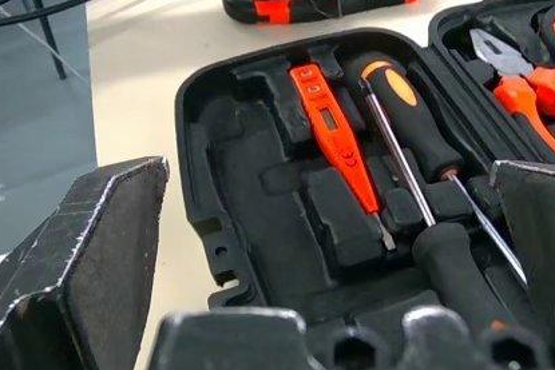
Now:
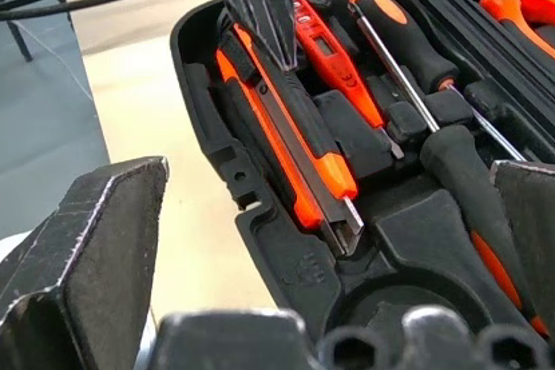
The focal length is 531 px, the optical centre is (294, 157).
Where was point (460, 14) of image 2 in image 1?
[472, 101]
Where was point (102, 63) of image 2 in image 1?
[110, 108]
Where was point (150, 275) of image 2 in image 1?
on the gripper
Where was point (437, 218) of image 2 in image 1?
hidden
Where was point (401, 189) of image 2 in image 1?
[389, 281]
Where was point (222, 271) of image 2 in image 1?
hidden
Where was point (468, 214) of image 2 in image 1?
hidden
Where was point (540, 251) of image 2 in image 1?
on the gripper
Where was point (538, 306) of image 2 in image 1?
on the gripper
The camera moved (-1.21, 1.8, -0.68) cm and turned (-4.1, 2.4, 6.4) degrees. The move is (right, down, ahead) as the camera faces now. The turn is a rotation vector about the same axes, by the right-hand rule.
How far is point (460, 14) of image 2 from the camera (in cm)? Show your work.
Match in image 1: (472, 101)
Lens distortion: small
Corrected for the turn = (472, 101) rotated by (4.1, -2.4, -6.4) degrees = (440, 45)
Disparity in y = 45 - 14 = 31 px
Pixels from centre = 45 - 157 = -112 px
Depth = (focal length * move down - pixels from centre * move ahead) / disparity = (531 * 1.8 - (-112) * (-0.68)) / 31 = (955.8 - 76.16) / 31 = 879.64 / 31 = 28.4 cm
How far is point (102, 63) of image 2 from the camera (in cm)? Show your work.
Match in image 1: (110, 108)
Lens distortion: small
Corrected for the turn = (110, 108) rotated by (4.1, -2.4, -6.4) degrees = (77, 91)
Disparity in y = 91 - 63 = 28 px
Pixels from centre = 91 - 157 = -66 px
Depth = (focal length * move down - pixels from centre * move ahead) / disparity = (531 * 1.8 - (-66) * (-0.68)) / 28 = (955.8 - 44.88) / 28 = 910.92 / 28 = 32.5 cm
